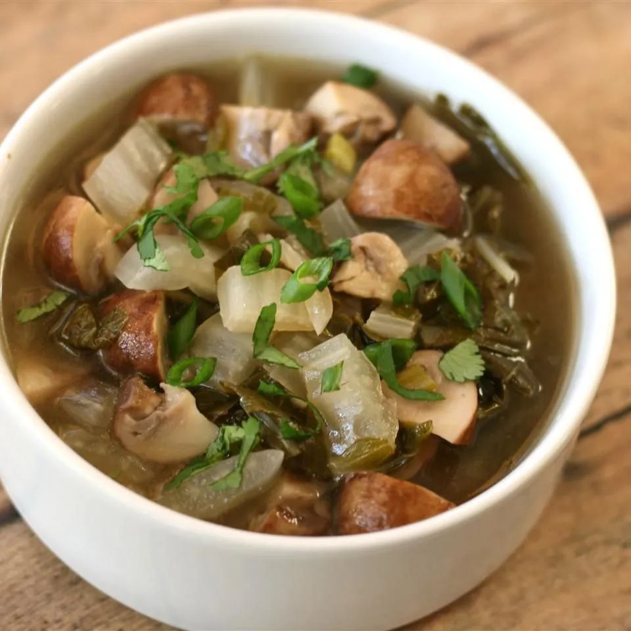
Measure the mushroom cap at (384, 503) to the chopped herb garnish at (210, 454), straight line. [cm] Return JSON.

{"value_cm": 3.8}

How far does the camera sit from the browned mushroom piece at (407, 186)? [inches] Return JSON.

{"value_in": 13.2}

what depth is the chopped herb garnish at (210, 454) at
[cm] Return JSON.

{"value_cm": 29.3}

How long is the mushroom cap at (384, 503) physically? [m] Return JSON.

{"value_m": 0.024}

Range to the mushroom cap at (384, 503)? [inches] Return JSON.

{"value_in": 11.2}

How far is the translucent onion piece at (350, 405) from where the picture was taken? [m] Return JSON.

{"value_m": 0.295}

